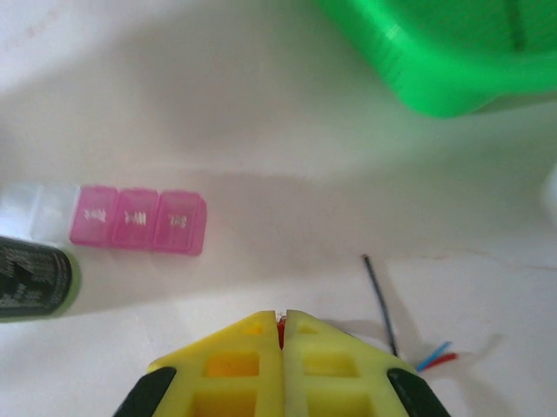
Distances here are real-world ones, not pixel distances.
Quick check: how far is point (x=390, y=14) from point (x=115, y=33)? Don't use digits.
twenty-five centimetres
Quick check: how far is point (x=445, y=179) from point (x=233, y=198)? Don't use digits.
fourteen centimetres
Quick check: how far is point (x=224, y=169) from point (x=16, y=48)? Don't use digits.
twenty-three centimetres
i need the depth for point (x=69, y=36)
Don't use digits.
thirty centimetres
Along the viewing direction, how far away is point (x=445, y=179)? Don't use digits.
twenty-two centimetres
